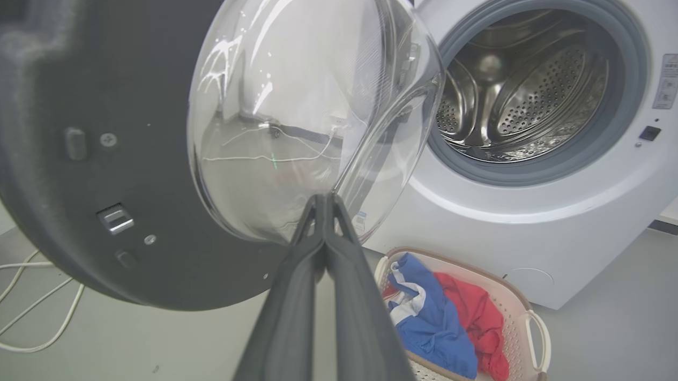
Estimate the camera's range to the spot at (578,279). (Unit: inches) I'd say 22.6 in.
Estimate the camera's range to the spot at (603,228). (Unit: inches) I'd say 19.3 in.
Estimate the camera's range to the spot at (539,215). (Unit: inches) I'd say 20.9 in.
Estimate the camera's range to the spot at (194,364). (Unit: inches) I'd say 19.8 in.
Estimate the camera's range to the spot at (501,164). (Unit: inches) I'd say 21.1 in.
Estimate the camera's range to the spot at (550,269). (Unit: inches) I'd say 23.0 in.
